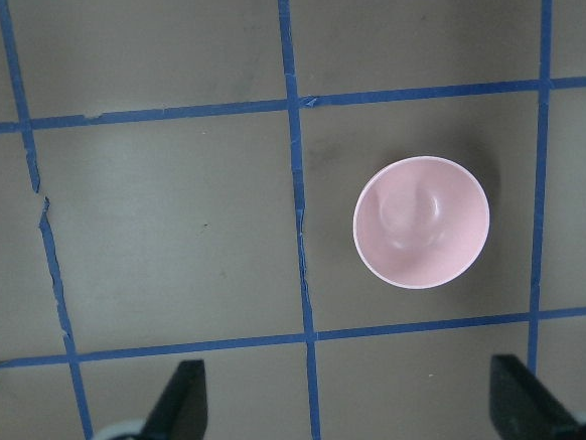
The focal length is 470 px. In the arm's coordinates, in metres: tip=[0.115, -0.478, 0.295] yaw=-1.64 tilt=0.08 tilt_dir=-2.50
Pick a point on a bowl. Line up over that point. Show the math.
Bowl: pixel (421, 218)
Spot straight below the gripper: (309, 210)
Offset right in the image ≈ 0.109 m
Offset up in the image ≈ -0.011 m
Image right, in the arm's axes = (cos(yaw), sin(yaw)) = (cos(-1.64), sin(-1.64)) = (-0.069, -0.998)
Image up, in the arm's axes = (-sin(yaw), cos(yaw)) = (0.998, -0.069)
Move = offset right * image right + offset up * image up = 0.109 * (-0.069, -0.998) + (-0.011) * (0.998, -0.069) = (-0.018, -0.108) m
Goal = tip + move = (0.115, -0.478) + (-0.018, -0.108) = (0.097, -0.586) m
Distance to move = sqrt((-0.018)^2 + (-0.108)^2) = 0.109 m
Already lined up (within 0.02 m)? 0.109 >= 0.02, so no
